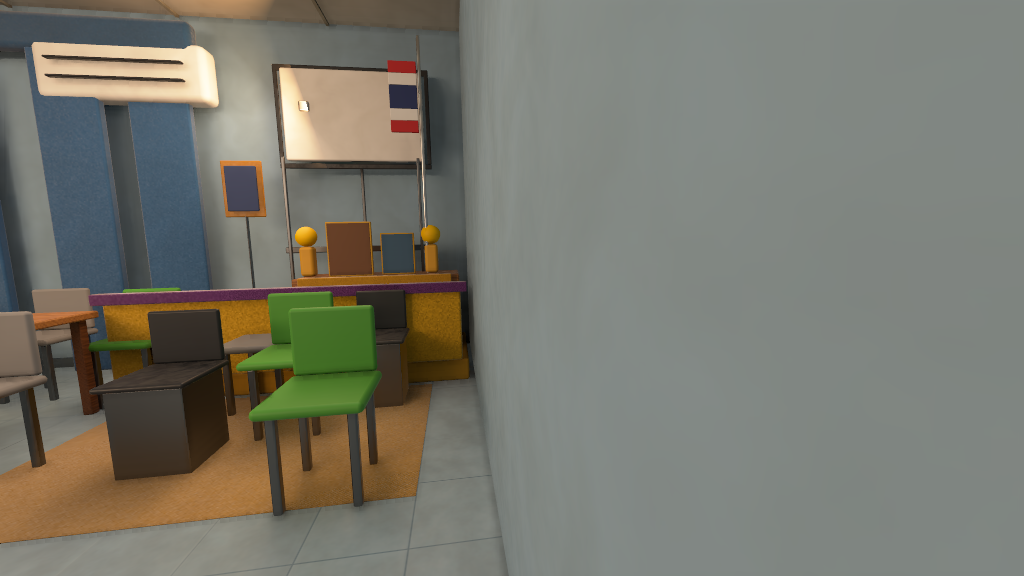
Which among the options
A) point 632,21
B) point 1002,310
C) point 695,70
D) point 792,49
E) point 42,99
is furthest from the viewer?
point 42,99

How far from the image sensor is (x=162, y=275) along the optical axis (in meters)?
3.663

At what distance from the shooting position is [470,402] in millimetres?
2725

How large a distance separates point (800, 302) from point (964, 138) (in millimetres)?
71

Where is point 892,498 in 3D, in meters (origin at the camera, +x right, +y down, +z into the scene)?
(0.127, 0.070, 0.129)

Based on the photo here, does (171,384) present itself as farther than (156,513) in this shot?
Yes

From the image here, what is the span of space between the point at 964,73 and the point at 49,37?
5556 millimetres

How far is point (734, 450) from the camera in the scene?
20.2cm

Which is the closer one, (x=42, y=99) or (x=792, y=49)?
(x=792, y=49)

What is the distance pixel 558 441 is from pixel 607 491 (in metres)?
0.188

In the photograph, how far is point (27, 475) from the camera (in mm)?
1938

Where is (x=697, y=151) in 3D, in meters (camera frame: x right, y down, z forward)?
(0.107, -0.079, 0.223)

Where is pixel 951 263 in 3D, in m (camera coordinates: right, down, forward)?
(0.127, -0.007, 0.111)

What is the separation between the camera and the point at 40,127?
3.357 m

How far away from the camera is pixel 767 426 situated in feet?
0.590

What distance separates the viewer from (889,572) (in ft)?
0.428

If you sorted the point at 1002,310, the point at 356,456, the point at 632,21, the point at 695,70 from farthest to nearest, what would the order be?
the point at 356,456 → the point at 632,21 → the point at 695,70 → the point at 1002,310

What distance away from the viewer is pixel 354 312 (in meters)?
1.909

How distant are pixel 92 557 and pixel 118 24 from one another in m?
4.237

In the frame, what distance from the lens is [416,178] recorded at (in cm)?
408.9

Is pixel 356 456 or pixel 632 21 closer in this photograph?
pixel 632 21

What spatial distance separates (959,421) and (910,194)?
6.8 centimetres

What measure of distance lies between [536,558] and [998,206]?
0.888m
